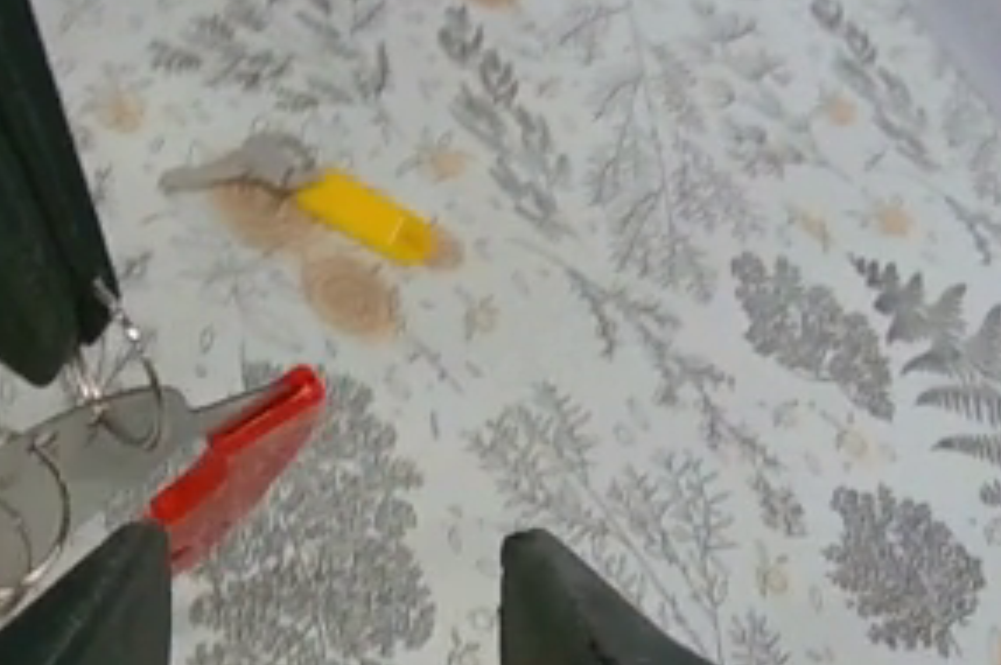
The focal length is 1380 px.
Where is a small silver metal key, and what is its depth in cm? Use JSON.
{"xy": [274, 159], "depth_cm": 42.4}
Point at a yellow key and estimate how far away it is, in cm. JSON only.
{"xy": [344, 204], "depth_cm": 42.2}
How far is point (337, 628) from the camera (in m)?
0.34
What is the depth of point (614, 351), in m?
0.43
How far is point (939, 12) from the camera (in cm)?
63.2
